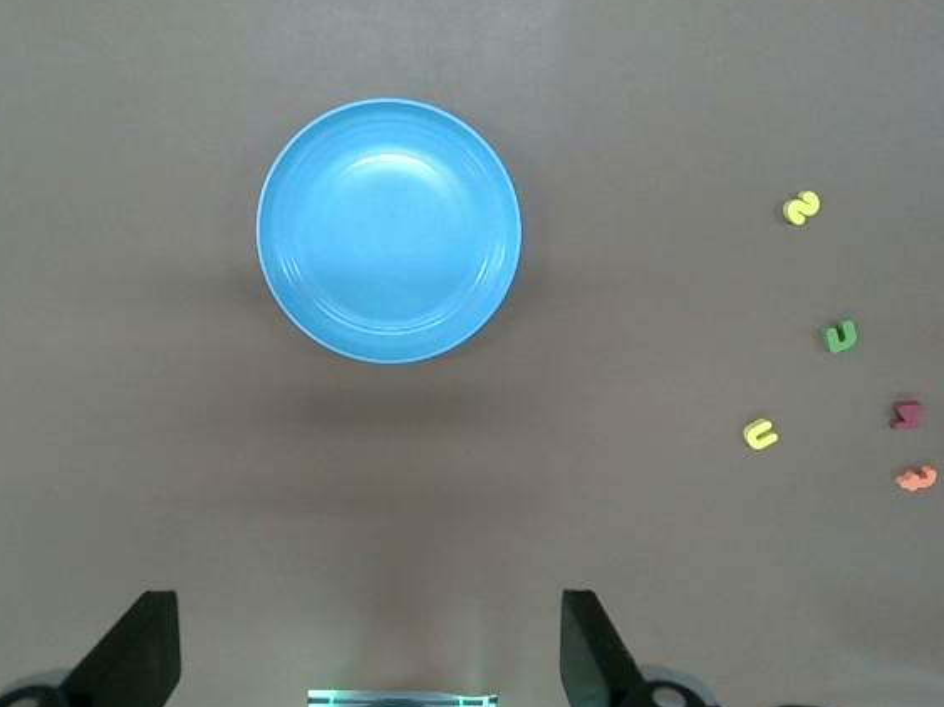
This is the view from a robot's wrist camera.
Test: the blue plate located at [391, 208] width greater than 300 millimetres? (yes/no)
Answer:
no
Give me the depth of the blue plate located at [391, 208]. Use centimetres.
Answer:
49.7 centimetres
